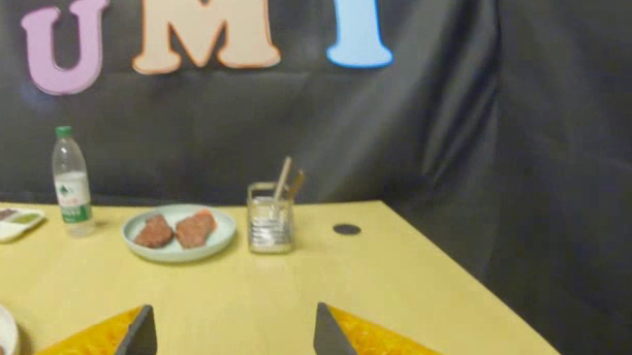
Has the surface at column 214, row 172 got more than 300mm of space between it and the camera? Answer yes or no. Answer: Yes.
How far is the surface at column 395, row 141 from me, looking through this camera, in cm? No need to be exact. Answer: About 88cm.
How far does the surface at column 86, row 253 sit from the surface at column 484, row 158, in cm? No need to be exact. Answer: About 104cm.
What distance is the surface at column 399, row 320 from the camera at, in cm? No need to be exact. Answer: About 39cm.
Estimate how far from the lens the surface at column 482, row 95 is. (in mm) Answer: About 896mm.
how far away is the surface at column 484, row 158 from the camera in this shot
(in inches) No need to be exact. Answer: About 37in.
